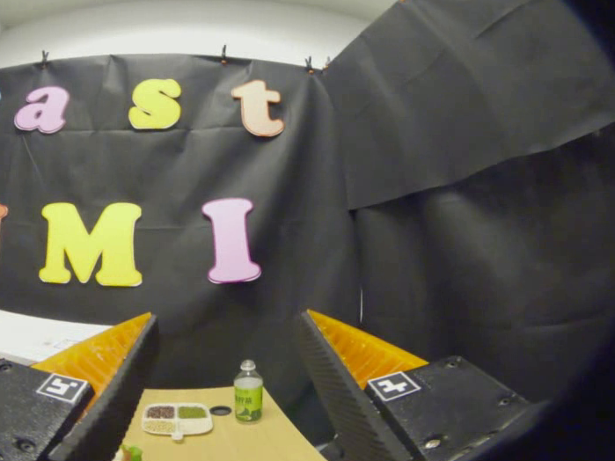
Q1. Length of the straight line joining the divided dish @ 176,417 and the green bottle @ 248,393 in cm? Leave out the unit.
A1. 21.3

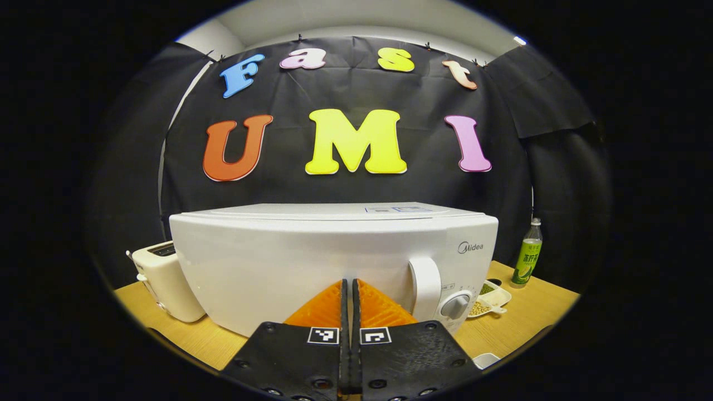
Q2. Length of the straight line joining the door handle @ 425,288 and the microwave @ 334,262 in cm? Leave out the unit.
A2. 8.2

